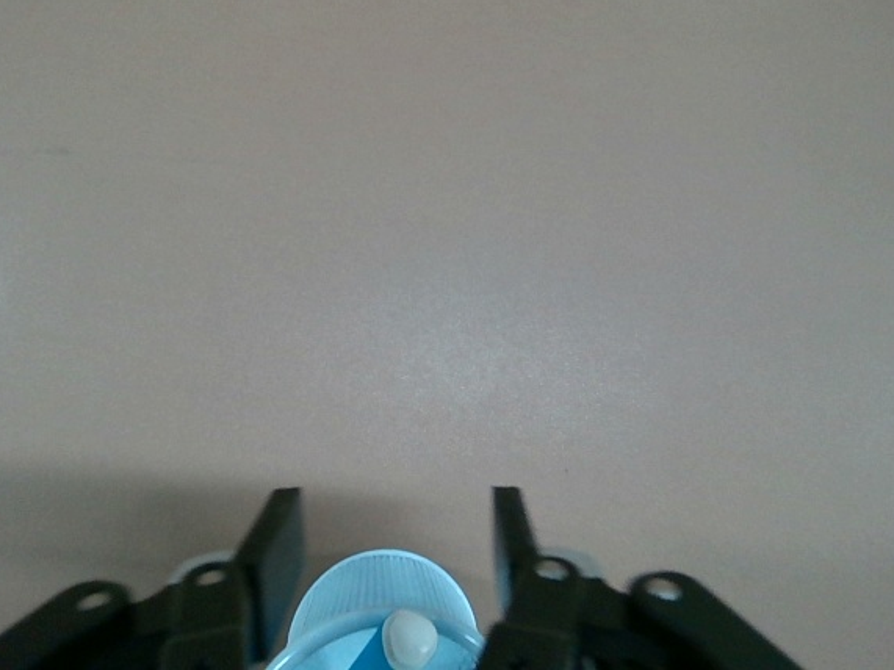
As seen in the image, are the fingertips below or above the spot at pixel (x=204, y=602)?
above
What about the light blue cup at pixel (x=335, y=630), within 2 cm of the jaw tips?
no
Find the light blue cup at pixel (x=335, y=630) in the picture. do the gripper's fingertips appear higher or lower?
higher
